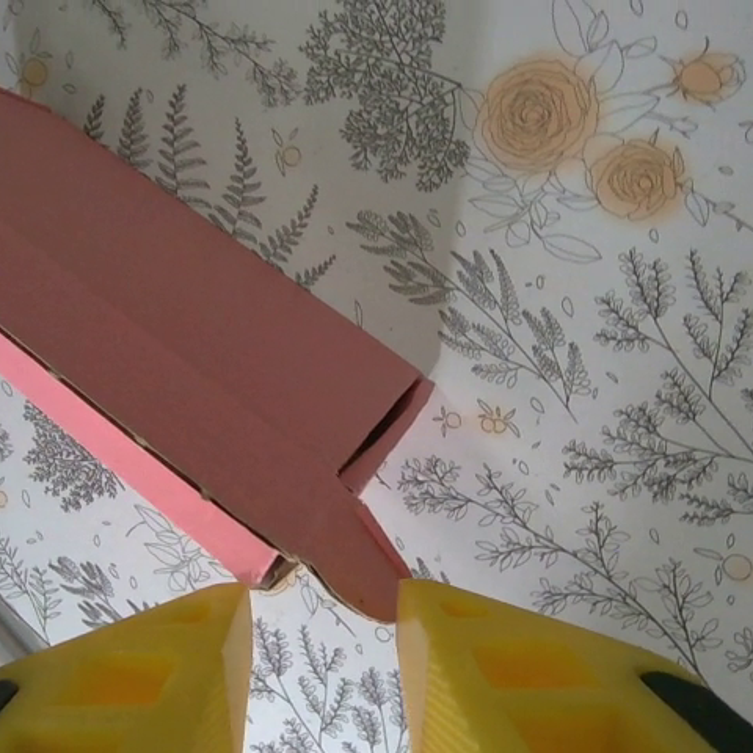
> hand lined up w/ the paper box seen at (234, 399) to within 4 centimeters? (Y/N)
Y.
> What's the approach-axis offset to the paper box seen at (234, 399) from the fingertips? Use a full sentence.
Depth-wise, along the approach, the paper box seen at (234, 399) lies in front of the fingers by 0.037 meters.
